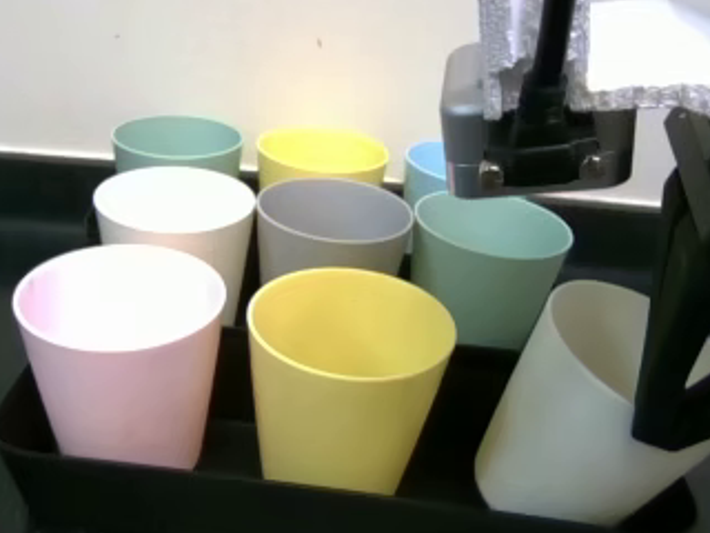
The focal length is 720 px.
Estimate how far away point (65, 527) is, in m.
0.28
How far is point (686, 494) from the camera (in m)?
0.26
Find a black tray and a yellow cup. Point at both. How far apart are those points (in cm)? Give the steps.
Black tray: at (429, 527), depth ≈ 25.3 cm
Yellow cup: at (349, 327), depth ≈ 29.3 cm
Offset in the image plane ≈ 7.6 cm
Depth offset = 29.3 - 25.3 = 4.0 cm
Distance = √(offset in the image plane² + depth offset²) = √(7.6² + 4.0²) = 8.6 cm
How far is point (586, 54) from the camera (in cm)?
13.9
